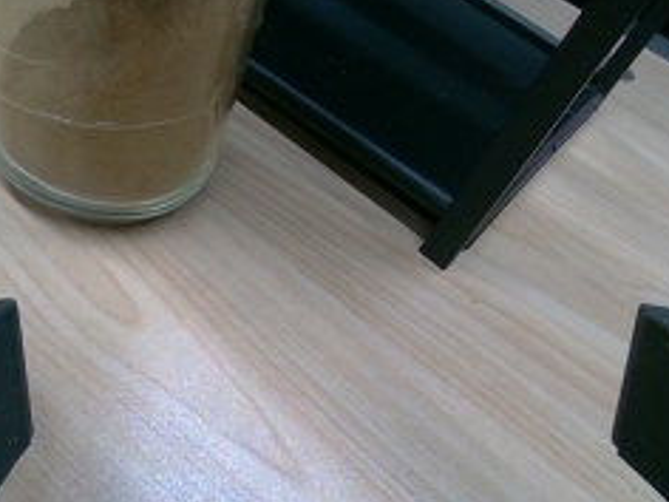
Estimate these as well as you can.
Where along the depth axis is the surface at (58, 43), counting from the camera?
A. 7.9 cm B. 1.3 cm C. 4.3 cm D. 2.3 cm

A.

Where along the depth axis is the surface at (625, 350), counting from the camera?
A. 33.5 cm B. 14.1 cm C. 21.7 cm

B.

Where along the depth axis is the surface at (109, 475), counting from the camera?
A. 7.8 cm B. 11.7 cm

A.

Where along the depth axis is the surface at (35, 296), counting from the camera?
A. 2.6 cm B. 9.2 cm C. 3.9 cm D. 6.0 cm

B.

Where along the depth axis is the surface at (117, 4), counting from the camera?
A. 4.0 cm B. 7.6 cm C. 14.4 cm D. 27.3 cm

B.

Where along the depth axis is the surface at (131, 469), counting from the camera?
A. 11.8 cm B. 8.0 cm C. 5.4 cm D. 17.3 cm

B.

